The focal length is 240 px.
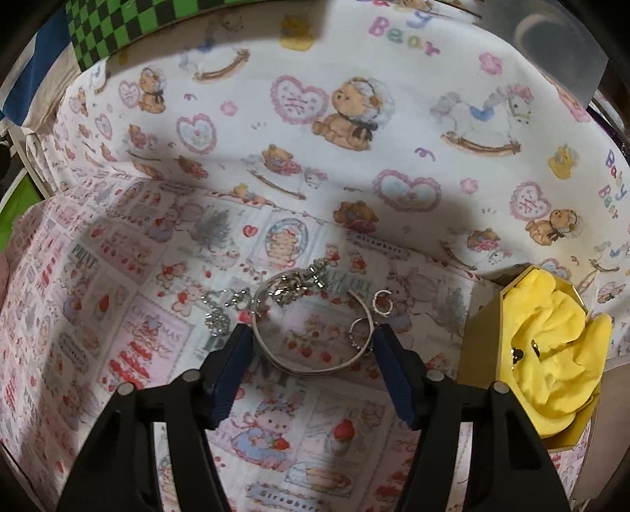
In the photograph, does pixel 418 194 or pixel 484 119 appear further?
pixel 418 194

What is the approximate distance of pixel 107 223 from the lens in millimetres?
160

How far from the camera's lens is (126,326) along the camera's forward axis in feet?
0.390

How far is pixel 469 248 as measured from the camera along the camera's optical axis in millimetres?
133

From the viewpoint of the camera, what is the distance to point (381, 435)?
9.9cm

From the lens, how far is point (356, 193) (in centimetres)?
13.3

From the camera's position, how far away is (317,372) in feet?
0.379

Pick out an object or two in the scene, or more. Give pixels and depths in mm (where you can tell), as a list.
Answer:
- silver bangle (311, 364)
- bear-print cloth (354, 118): 93 mm
- silver chain (218, 322)
- gold box (482, 347): 100 mm

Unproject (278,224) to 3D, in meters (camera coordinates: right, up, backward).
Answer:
(-0.023, 0.028, -0.162)

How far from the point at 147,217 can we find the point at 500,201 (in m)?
0.247

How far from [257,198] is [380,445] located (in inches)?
7.01

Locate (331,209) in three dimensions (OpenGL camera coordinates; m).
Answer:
(0.012, 0.036, -0.152)

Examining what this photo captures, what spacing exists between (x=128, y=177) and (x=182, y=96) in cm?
15.8

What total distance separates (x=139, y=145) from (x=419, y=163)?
0.209m

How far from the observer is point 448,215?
4.69 inches

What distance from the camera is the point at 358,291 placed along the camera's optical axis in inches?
5.55

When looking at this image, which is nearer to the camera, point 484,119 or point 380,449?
point 484,119

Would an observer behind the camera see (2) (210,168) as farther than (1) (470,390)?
Yes
